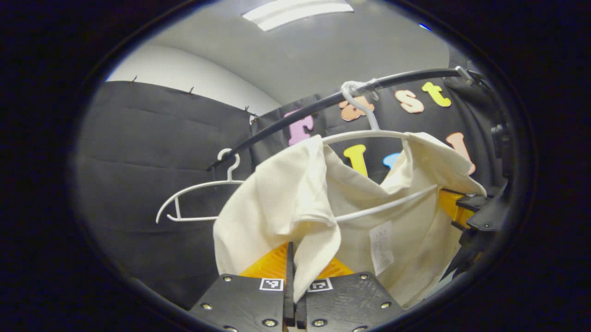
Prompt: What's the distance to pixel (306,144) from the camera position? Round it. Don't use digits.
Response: Fifteen centimetres

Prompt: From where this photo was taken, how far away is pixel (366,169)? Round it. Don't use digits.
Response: Seventy-five centimetres

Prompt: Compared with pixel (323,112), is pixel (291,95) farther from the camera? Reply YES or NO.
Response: YES

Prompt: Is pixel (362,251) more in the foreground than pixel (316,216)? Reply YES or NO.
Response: NO

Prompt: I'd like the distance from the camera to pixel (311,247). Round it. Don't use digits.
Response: Ten centimetres

